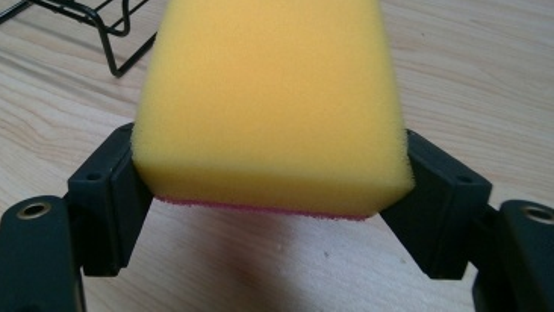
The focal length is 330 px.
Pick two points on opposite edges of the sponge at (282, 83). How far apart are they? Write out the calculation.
True size ≈ 6.2 cm
Endpoints: (146, 83), (394, 83)
Size in pixels = 394 - 146 = 248 px
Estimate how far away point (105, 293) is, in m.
0.13
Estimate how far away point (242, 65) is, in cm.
8.2
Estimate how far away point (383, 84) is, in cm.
8.2
